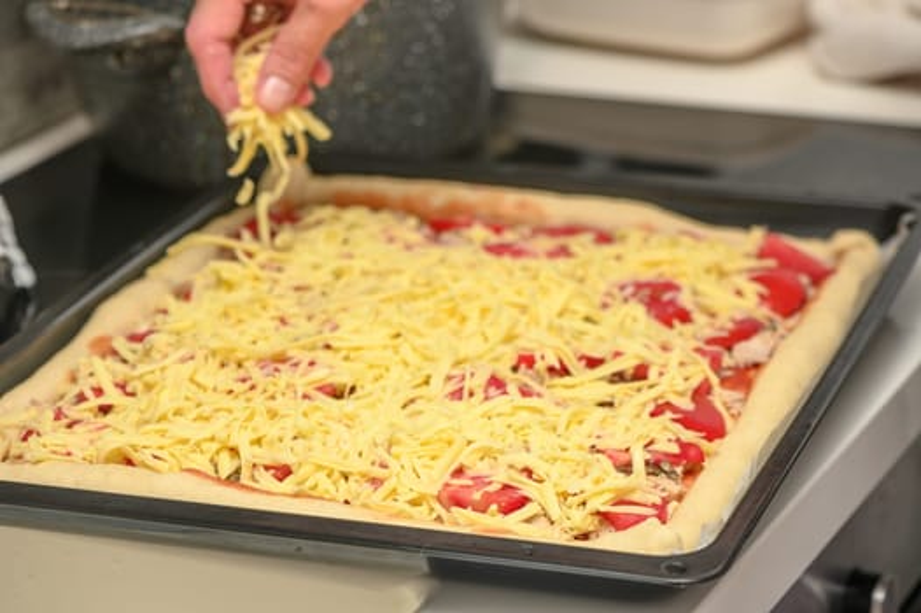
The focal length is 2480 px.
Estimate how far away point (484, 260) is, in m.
1.304
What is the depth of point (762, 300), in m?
1.281
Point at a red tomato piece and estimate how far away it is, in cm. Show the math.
Position in the image: (480, 494)
Edge pixels: (442, 489), (529, 500)
Apparent span = sqrt((529 - 442)**2 + (500 - 489)**2) = 88 px
True span ~ 3.8 cm
Depth = focal length * true span / apparent span = 2480 * 3.8 / 88 = 107.1 cm
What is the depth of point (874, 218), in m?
1.359
